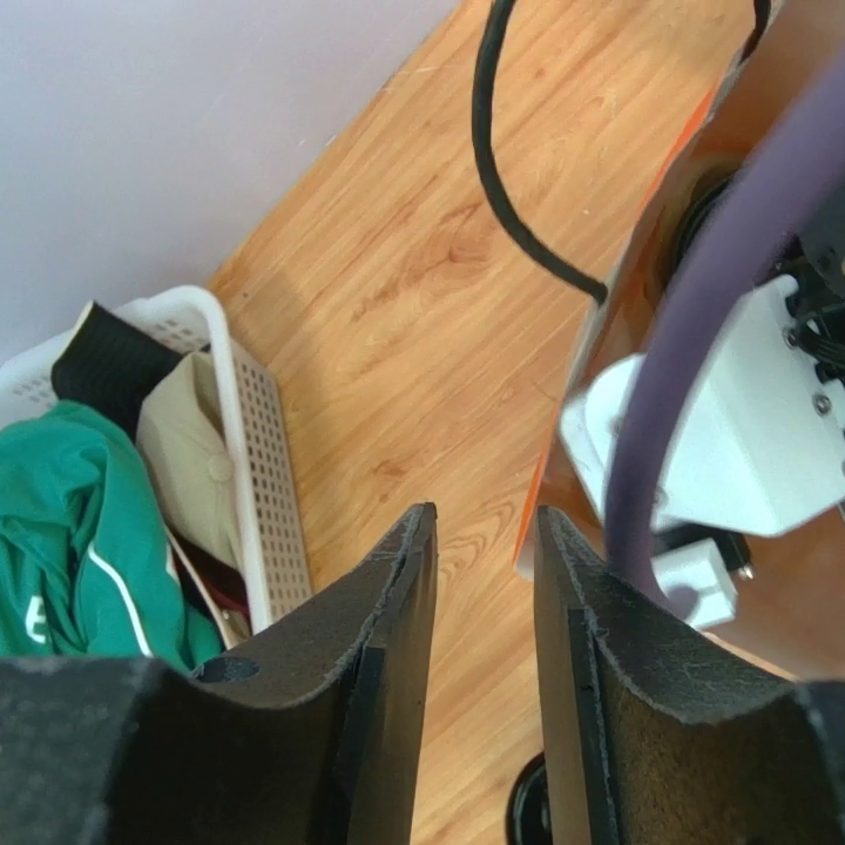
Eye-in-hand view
the white basket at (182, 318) along-axis offset from the jaw tips	30.7 cm
the green cloth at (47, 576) L-R distance from jaws	24.5 cm to the left
approach-axis distance from the fingertips to the green cloth	12.3 cm
the white basket offset left or right of the gripper	21.0 cm to the left
